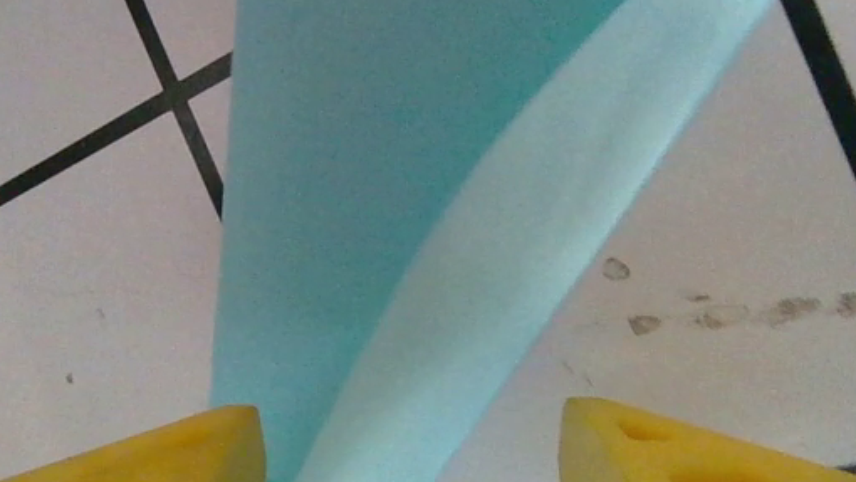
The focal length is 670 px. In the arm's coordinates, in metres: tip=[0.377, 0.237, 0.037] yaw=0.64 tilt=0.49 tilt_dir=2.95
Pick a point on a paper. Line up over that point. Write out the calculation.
Paper: at (363, 155)
Spot straight below the gripper: (446, 388)
Gap right in the image: about -0.015 m
Gap up in the image: about 0.039 m
Image right, in the arm's axes = (cos(yaw), sin(yaw)) = (cos(0.64), sin(0.64)) = (0.802, 0.597)
Image up, in the arm's axes = (-sin(yaw), cos(yaw)) = (-0.597, 0.802)
Move = gap right * image right + gap up * image up = -0.015 * (0.802, 0.597) + 0.039 * (-0.597, 0.802) = (-0.035, 0.022) m
Target = tip + move = (0.377, 0.237) + (-0.035, 0.022) = (0.342, 0.259) m
Length of the move = sqrt((-0.035)^2 + 0.022^2) = 0.041 m
Lined up before moving (within 0.02 m)? 0.041 >= 0.02, so no
